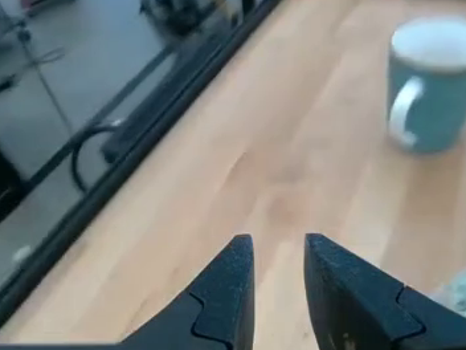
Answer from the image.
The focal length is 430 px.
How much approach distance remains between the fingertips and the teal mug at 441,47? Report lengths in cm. 31.6 cm
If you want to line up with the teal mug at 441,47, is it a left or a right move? Right
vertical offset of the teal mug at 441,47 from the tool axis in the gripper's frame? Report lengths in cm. Up 3.0 cm
